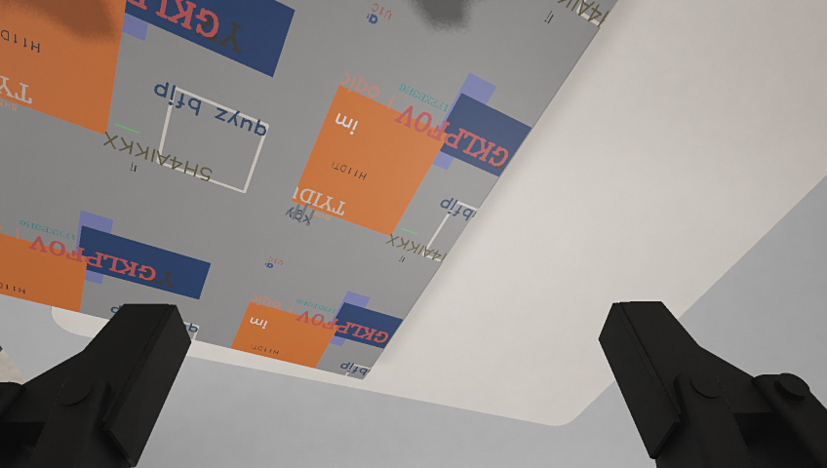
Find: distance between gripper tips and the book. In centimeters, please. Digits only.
9.2
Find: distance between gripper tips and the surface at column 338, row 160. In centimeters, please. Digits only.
8.4
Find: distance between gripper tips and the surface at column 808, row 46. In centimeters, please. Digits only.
18.3
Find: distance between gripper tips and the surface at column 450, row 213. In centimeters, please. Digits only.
9.0
